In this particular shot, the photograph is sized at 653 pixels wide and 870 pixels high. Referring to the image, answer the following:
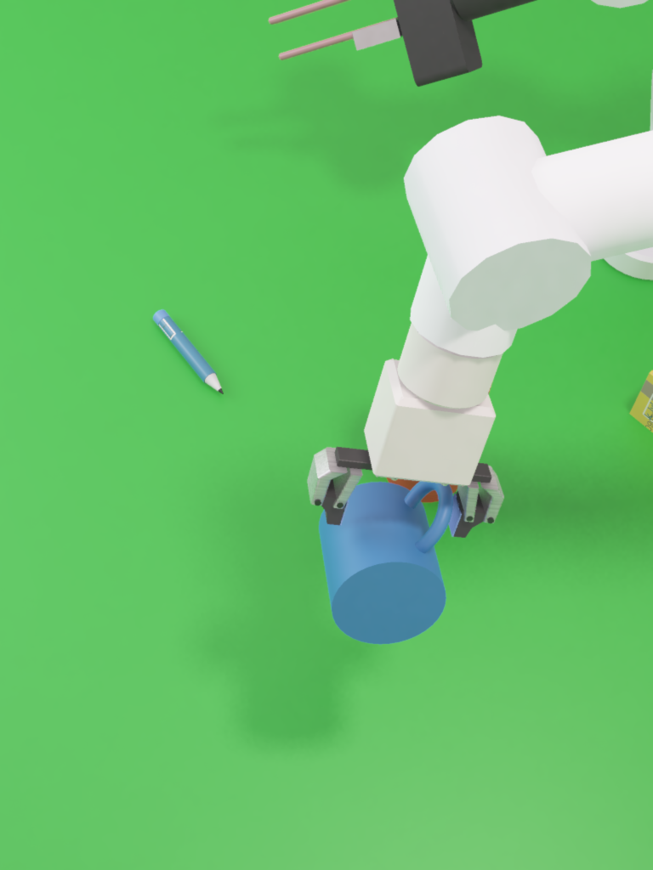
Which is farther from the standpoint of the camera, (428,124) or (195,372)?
(428,124)

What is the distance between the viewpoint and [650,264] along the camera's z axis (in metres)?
1.33

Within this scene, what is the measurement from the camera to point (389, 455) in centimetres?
82.7

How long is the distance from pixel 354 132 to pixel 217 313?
0.936 ft

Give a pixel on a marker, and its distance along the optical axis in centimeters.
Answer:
(187,349), 126.4 centimeters

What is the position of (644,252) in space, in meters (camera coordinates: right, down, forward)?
(0.322, -0.184, 1.332)

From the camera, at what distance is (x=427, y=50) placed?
115.5cm

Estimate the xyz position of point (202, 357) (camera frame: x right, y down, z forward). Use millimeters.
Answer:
(-119, -75, 1264)

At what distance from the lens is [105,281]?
1.32 meters

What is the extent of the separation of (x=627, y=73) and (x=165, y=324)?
2.079 ft

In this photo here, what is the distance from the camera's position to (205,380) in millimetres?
1253

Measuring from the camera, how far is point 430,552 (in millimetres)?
891

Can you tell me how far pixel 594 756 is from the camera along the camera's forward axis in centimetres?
109.6

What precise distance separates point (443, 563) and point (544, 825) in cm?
24.1

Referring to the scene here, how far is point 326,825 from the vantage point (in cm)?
105.4

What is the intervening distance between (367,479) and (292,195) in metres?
0.35

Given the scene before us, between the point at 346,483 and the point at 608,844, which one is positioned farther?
the point at 608,844

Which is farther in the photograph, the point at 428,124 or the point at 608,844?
the point at 428,124
